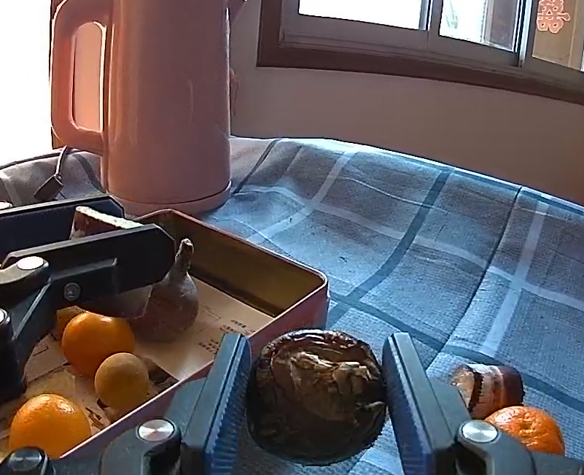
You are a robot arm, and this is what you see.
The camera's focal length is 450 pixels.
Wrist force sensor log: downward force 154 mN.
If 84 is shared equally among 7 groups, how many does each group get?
Each group gets 12.
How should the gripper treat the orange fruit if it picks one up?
It should close slowly and squeeze only lightly, so the fruit doesn't get bruised or crushed.
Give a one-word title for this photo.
Grasping
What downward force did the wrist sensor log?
The wrist sensor logged a downward force of 154 mN.
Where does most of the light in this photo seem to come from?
Most of it seems to be daylight coming in through the windows, which look very bright.
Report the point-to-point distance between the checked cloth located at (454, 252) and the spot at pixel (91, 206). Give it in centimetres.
Approximately 29.2 cm.
